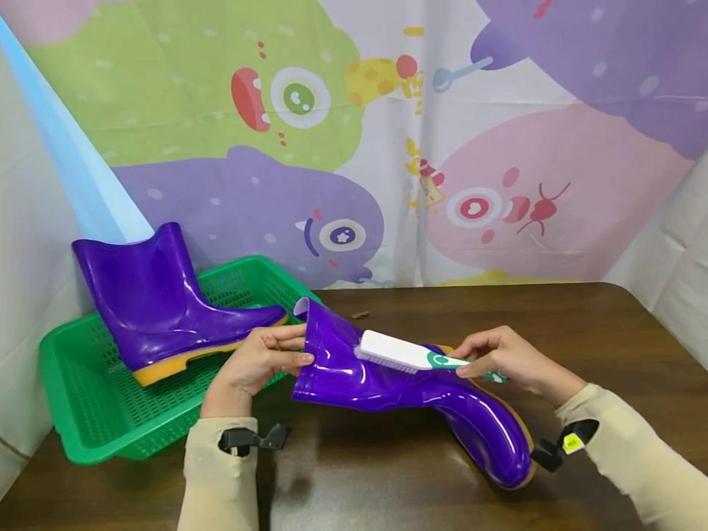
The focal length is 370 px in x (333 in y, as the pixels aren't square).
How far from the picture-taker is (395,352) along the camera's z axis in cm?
43.8

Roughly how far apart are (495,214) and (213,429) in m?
0.531

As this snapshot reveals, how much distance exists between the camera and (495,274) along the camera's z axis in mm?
744

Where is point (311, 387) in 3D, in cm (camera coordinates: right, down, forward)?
(-4.6, 15.0, 41.1)

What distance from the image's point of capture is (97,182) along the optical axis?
0.609 metres

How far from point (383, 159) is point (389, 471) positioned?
1.584 feet

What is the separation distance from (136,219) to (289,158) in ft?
1.007

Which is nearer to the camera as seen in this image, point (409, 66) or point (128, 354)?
point (409, 66)

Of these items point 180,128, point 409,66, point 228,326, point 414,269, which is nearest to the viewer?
point 409,66

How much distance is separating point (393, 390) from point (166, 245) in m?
0.466

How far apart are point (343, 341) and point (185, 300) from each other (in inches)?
11.24

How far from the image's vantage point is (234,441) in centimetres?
38.3

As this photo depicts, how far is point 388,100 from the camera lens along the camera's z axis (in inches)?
20.12

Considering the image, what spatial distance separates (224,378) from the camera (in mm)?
421

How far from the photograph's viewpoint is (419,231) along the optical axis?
0.689 meters

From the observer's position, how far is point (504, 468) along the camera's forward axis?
0.399 metres

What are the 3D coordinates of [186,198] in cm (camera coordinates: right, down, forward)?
(-28.1, -12.6, 64.1)

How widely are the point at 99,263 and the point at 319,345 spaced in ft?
1.325

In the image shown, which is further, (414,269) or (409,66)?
(414,269)

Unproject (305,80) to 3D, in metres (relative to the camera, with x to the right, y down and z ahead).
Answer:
(-0.060, -0.260, 0.473)

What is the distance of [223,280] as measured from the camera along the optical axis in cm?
68.4

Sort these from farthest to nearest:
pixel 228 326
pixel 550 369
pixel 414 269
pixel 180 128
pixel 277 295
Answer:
pixel 414 269
pixel 277 295
pixel 228 326
pixel 180 128
pixel 550 369
